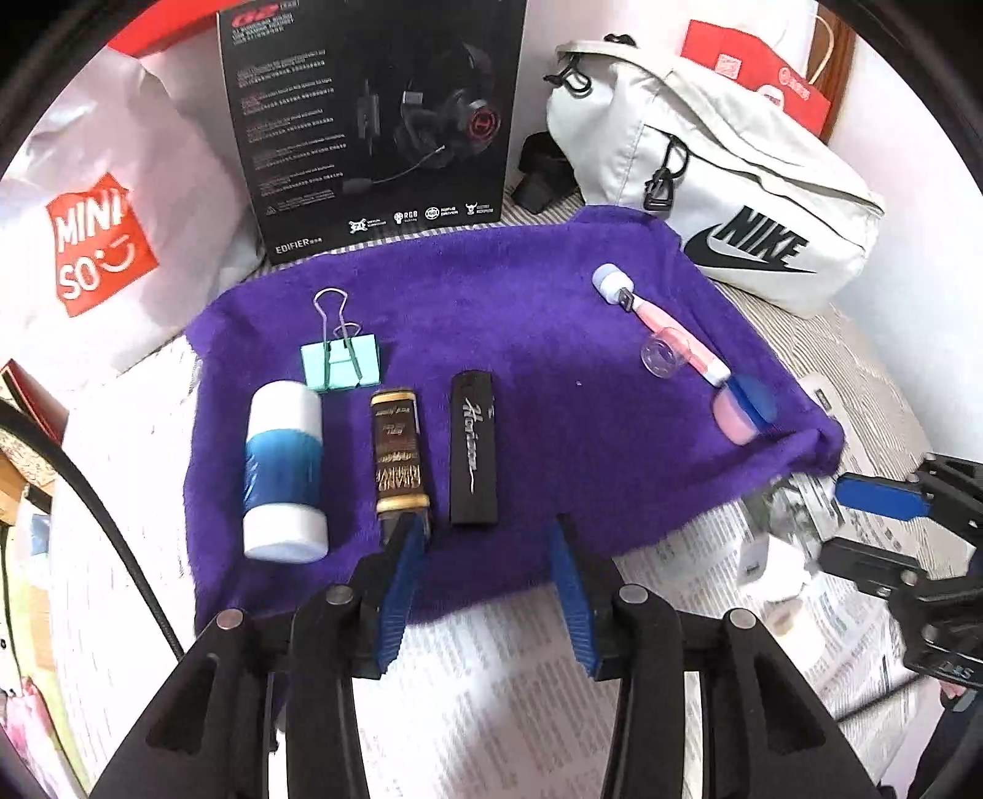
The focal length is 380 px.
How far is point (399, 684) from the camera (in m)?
0.126
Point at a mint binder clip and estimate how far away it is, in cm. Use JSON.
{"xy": [341, 363], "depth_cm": 18.9}
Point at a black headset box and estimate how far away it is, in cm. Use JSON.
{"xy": [375, 123], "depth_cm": 19.6}
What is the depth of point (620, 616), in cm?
7.2
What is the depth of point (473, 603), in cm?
14.4
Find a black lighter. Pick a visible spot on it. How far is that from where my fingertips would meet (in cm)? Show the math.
Where the fingertips would meet: at (484, 525), depth ~ 13.1 cm
Black lighter: at (471, 446), depth ~ 16.9 cm
Ahead = object depth - fingertip depth = 16.9 - 13.1 = 3.8 cm
Right of the fingertips ~ -0.6 cm
Down from the fingertips ~ -2.6 cm
Total distance = sqrt(ahead**2 + right**2 + down**2) = sqrt(3.8**2 + (-0.6)**2 + (-2.6)**2) = 4.6 cm
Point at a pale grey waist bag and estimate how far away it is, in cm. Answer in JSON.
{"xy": [736, 185], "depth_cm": 20.6}
